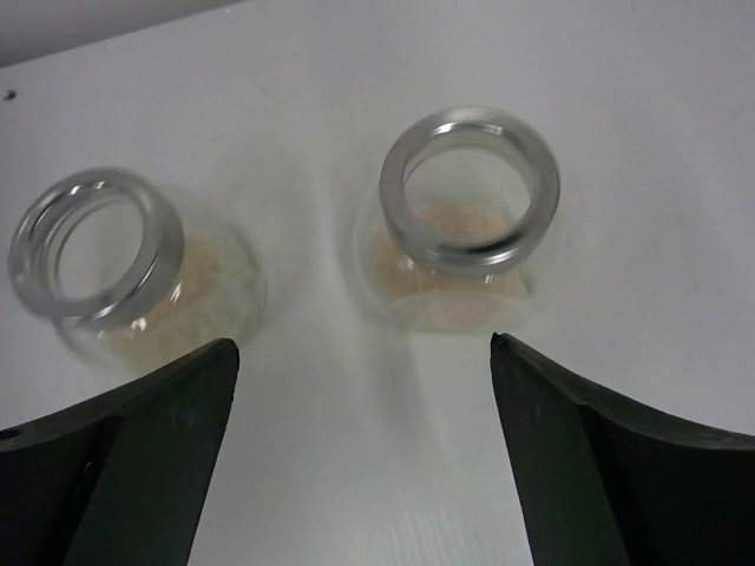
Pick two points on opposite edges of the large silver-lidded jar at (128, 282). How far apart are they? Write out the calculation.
True size ≈ 12.0 cm
Edges: (71, 347), (199, 204)
Apparent size = √((199 - 71)² + (347 - 204)²) = 192 px
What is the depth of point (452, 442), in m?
0.248
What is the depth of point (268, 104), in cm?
33.1
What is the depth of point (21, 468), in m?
0.061
